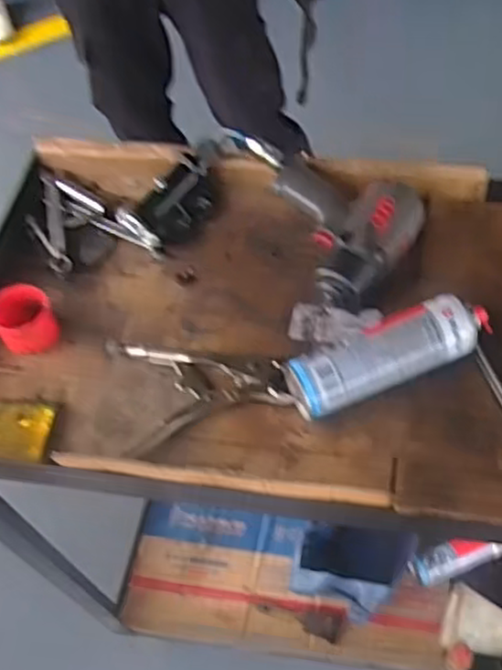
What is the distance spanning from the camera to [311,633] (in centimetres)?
130.2

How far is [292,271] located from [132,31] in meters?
0.995

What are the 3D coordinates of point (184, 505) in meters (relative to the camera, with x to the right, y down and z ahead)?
(-0.148, 0.388, 1.523)

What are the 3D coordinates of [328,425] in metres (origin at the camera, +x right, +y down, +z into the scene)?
(0.085, 0.101, 0.740)

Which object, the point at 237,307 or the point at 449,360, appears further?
the point at 237,307

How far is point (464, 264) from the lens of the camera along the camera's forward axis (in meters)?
0.866

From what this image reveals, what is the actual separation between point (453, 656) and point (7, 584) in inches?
37.83

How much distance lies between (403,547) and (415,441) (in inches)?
28.46

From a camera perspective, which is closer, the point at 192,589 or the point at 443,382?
the point at 443,382

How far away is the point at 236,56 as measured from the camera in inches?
63.14

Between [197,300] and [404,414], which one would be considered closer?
[404,414]

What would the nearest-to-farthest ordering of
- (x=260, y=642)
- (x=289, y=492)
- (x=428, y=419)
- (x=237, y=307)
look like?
(x=289, y=492) → (x=428, y=419) → (x=237, y=307) → (x=260, y=642)

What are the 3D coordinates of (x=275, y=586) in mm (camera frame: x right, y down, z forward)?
(53, 535, 1399)

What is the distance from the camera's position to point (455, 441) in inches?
27.56

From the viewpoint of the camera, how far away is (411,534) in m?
1.337

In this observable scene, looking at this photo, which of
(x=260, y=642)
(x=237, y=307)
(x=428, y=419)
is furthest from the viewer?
(x=260, y=642)

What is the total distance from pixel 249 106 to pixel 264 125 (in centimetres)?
5.6

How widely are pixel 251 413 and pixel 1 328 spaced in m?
0.319

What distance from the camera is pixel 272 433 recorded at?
0.739 m

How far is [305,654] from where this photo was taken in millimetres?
1291

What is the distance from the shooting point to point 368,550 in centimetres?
141.8

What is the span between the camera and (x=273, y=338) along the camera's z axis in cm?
81.4

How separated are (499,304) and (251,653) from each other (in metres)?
0.888
